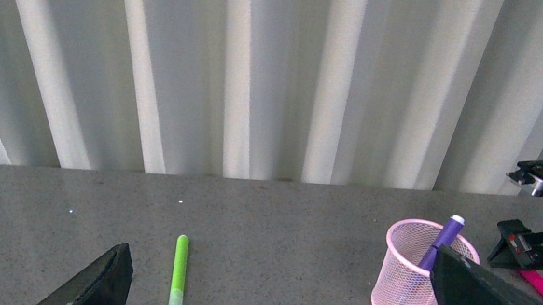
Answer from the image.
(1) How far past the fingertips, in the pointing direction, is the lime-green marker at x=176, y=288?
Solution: about 23.8 cm
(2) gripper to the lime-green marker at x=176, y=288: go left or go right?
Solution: left
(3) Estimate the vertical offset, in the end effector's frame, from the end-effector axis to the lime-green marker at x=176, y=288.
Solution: 25.7 cm down
